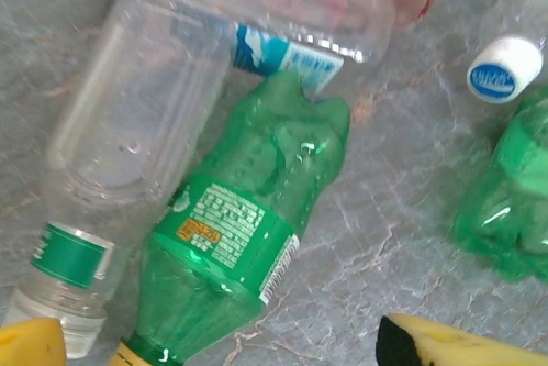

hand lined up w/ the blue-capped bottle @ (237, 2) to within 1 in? No
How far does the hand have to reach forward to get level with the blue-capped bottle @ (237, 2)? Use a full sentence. The axial distance from the jaws to the blue-capped bottle @ (237, 2) is 6.3 in.
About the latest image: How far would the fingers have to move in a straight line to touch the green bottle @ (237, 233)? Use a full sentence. The distance separating the green bottle @ (237, 233) from the fingertips is 3.1 in.
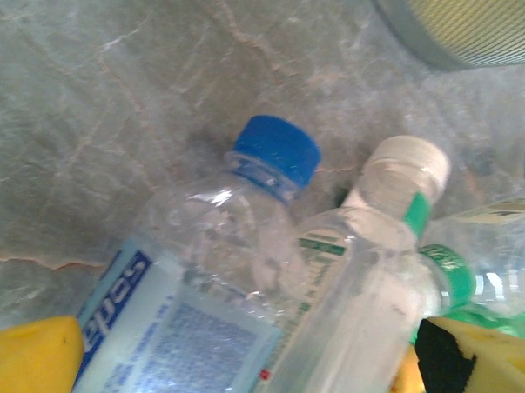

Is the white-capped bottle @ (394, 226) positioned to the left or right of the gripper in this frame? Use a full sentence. Relative to the end effector, the white-capped bottle @ (394, 226) falls on the right.
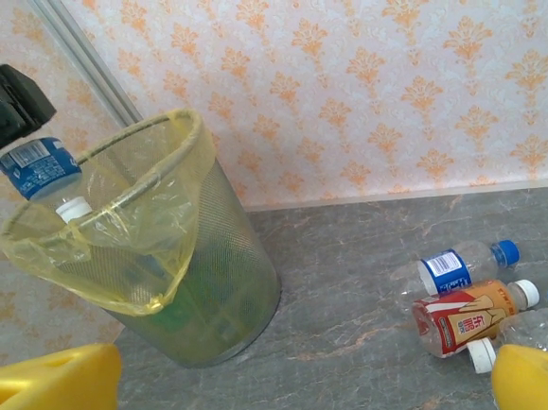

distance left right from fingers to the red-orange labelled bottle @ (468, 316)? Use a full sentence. Measured left/right from the fingertips, the red-orange labelled bottle @ (468, 316) sits 6.4 in to the right.
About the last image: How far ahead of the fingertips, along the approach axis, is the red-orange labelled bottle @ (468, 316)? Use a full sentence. Along the tool axis, the red-orange labelled bottle @ (468, 316) sits beyond the tool tip by 8.8 in.
